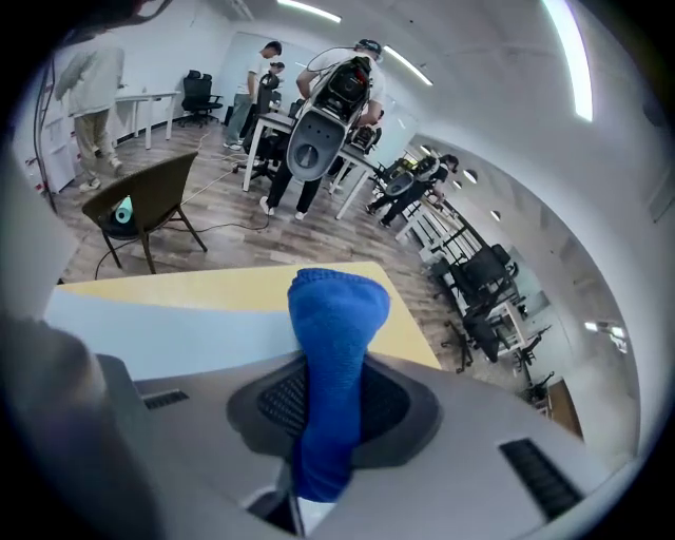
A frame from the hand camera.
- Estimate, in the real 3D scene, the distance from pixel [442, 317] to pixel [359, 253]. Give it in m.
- 1.43 metres
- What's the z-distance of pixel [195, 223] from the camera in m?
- 0.97 metres
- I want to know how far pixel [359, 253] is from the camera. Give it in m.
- 1.81 metres
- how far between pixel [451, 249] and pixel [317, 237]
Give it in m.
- 2.71 metres
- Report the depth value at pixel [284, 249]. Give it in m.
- 1.29 metres
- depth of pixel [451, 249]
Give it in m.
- 2.76 metres
